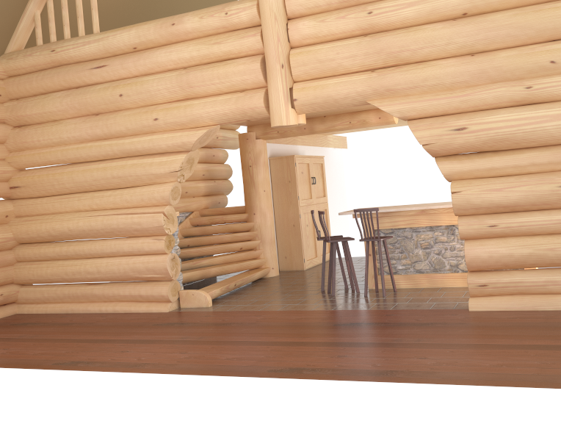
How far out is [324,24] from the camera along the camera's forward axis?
8.80 m

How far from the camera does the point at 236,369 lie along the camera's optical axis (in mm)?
6422

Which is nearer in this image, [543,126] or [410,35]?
[543,126]

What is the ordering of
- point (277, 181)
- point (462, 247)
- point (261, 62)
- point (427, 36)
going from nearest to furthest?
point (427, 36) → point (261, 62) → point (462, 247) → point (277, 181)

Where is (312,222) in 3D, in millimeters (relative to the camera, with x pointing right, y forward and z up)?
(700, 14277, -272)

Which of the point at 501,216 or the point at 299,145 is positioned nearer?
the point at 501,216

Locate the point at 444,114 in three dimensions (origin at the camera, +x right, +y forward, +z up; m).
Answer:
(2.11, 8.34, 1.23)

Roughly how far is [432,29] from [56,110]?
20.3ft

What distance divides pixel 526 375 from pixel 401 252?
4908mm

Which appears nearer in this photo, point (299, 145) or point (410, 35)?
point (410, 35)

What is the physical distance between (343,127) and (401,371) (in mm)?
7069

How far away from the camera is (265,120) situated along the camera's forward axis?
1231 centimetres

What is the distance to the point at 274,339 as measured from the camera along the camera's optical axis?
753 centimetres

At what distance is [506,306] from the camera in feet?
26.2

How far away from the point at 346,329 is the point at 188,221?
6.08m

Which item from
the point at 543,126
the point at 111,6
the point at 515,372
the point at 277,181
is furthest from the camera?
the point at 277,181

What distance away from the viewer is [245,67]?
9235mm

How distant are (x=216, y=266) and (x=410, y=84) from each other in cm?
523

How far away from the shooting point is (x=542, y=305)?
781 centimetres

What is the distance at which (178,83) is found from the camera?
9704mm

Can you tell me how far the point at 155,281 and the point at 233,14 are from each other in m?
4.25

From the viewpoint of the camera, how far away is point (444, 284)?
32.8 feet

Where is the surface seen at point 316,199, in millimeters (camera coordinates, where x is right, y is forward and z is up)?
(810, 14514, 247)
